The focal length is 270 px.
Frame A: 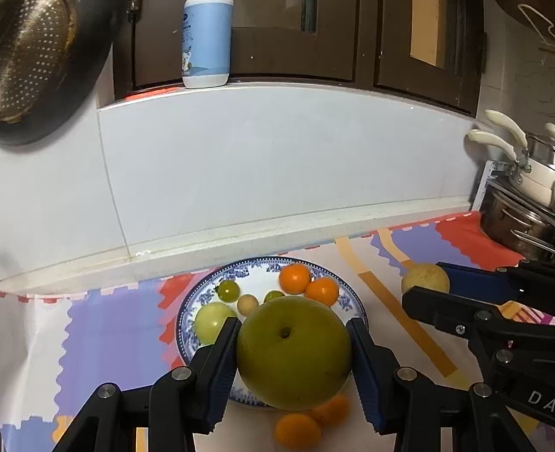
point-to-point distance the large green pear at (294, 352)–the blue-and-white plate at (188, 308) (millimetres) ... 244
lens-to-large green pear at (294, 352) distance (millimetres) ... 84
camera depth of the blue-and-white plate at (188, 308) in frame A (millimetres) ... 293
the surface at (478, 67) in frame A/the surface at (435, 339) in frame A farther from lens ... surface at (478, 67) in frame A
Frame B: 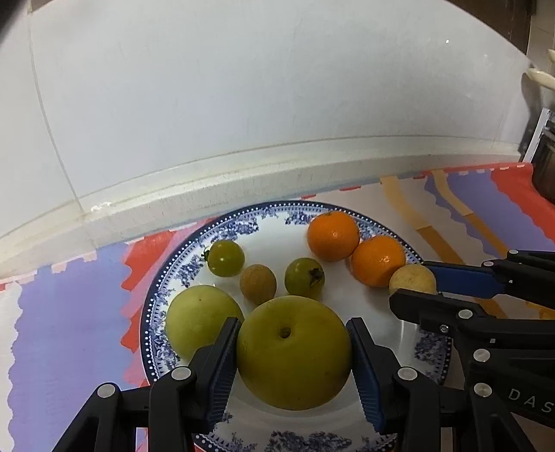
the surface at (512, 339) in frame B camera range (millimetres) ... 64
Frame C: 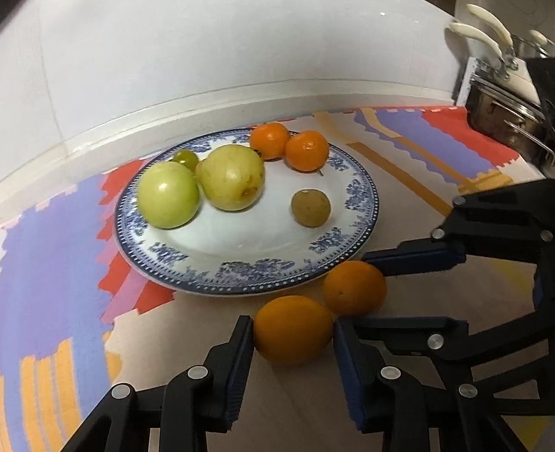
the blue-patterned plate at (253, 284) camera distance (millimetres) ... 141
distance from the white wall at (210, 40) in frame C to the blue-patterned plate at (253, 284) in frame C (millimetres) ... 263
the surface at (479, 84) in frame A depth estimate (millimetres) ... 457
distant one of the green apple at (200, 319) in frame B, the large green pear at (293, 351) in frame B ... green apple
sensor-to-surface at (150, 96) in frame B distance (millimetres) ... 172
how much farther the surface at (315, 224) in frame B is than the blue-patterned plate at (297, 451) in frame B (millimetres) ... 100
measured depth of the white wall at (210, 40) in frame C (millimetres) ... 234
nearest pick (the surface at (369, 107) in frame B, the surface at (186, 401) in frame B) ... surface at (186, 401) in frame B
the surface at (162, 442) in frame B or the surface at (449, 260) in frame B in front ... surface at (162, 442) in frame B
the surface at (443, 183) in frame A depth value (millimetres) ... 478
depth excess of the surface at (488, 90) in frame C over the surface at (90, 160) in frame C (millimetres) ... 133
